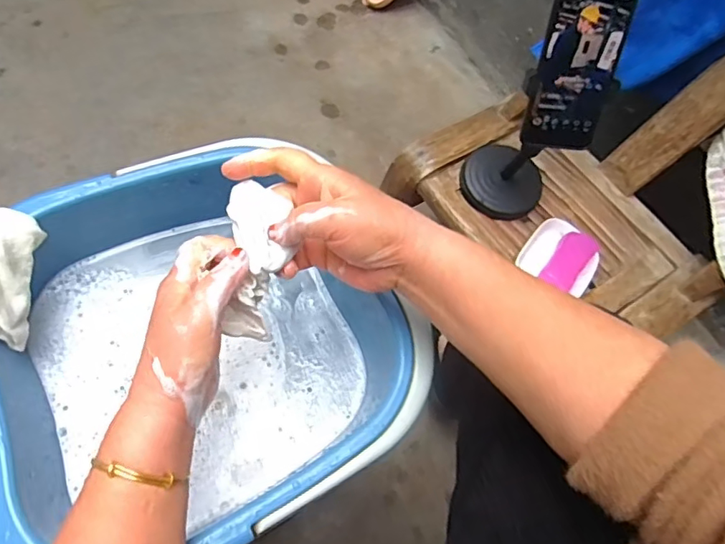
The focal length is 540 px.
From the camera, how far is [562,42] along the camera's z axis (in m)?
0.574

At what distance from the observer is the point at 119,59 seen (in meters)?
1.084

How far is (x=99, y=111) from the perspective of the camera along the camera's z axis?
102.5 centimetres

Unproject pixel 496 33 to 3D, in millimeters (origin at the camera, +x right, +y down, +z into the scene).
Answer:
(276, -507, 1152)

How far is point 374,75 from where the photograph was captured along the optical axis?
3.878ft

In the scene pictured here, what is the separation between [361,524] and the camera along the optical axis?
0.810 metres

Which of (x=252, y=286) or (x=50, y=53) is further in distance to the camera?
(x=50, y=53)

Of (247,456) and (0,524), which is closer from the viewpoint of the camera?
(0,524)

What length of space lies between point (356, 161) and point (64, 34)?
727 millimetres

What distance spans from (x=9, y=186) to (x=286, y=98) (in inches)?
22.51

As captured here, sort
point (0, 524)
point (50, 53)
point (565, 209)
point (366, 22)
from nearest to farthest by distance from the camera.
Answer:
point (0, 524) < point (565, 209) < point (50, 53) < point (366, 22)

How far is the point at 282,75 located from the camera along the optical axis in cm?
113.4

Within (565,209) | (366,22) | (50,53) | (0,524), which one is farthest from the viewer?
(366,22)

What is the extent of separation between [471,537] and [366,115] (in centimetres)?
87.7

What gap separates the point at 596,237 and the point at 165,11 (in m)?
1.029

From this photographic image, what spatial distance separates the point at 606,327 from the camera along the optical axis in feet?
1.106

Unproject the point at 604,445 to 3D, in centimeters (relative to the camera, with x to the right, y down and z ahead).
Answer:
(12.9, 9.3, 32.5)

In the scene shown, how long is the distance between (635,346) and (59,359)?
17.91 inches

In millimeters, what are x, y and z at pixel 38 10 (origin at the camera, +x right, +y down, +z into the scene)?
(-741, -599, 1098)

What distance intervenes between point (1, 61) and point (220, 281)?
1.065m

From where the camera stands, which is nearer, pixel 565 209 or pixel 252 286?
pixel 252 286

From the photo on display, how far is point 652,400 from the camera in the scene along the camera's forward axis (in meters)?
0.315

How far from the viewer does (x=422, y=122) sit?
1.160 meters
